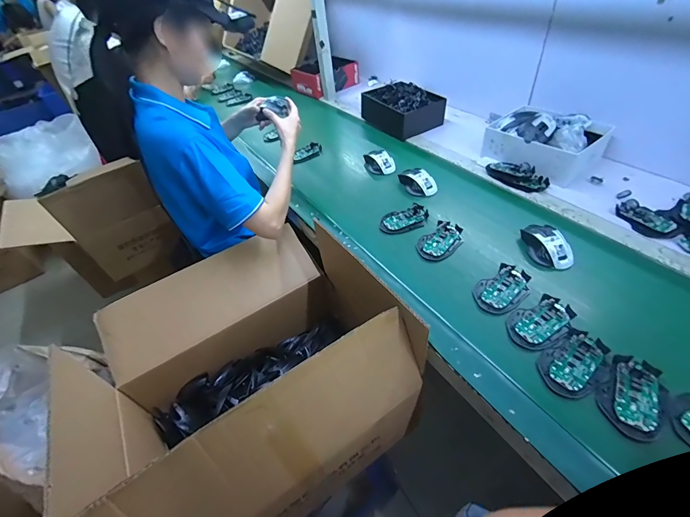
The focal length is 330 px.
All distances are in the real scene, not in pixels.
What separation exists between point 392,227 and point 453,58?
2.392 feet

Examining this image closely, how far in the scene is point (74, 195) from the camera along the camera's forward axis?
1024mm

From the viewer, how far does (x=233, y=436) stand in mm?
461

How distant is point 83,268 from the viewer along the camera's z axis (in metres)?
1.614

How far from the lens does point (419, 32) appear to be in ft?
3.725

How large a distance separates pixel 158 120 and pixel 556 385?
0.848 metres

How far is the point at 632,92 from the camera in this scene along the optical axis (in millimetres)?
792

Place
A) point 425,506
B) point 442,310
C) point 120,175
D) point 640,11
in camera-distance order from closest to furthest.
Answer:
point 442,310
point 640,11
point 425,506
point 120,175

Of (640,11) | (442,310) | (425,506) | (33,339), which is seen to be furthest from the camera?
(33,339)

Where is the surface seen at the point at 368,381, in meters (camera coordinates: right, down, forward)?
(0.038, 0.205, 0.554)

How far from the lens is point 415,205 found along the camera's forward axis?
2.594ft

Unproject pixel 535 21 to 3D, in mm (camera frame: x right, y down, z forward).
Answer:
(490, -612, 860)

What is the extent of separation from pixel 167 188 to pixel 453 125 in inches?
34.65

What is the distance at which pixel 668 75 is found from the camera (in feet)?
2.354

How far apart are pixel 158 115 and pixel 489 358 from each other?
77.8cm

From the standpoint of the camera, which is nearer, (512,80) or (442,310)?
(442,310)

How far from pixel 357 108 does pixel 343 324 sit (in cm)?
83.5

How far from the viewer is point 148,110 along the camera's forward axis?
685 mm

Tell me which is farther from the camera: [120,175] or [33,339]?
[33,339]

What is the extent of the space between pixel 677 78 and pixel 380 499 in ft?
4.220

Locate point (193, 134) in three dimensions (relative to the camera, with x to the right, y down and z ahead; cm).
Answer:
(-30.4, -25.0, 67.1)

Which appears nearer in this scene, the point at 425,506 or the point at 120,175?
the point at 425,506

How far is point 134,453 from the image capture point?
1.964 feet
